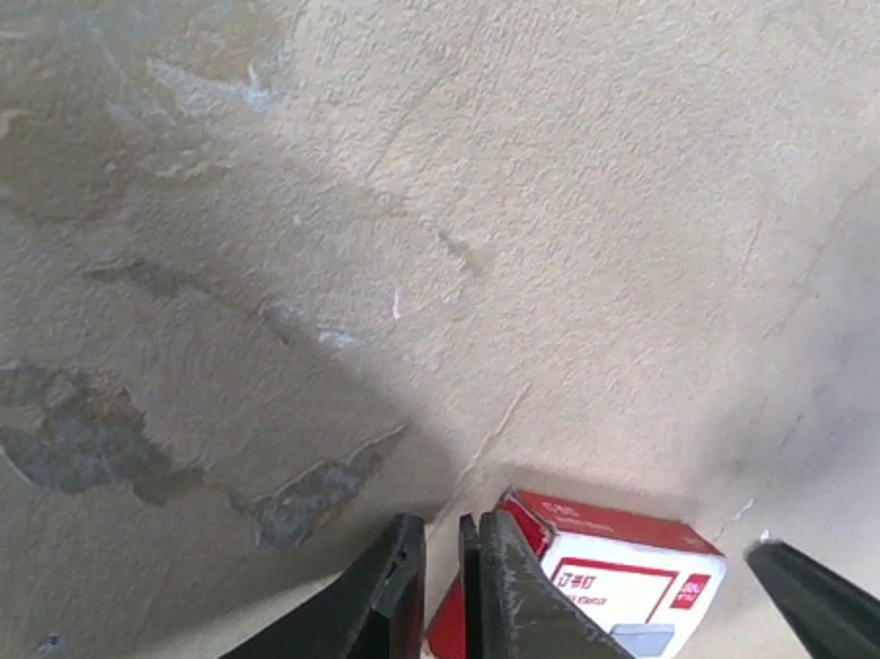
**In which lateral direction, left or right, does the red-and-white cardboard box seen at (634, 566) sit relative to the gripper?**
Looks like right.

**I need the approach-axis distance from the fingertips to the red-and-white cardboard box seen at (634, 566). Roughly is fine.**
About 1 centimetre, forward only.

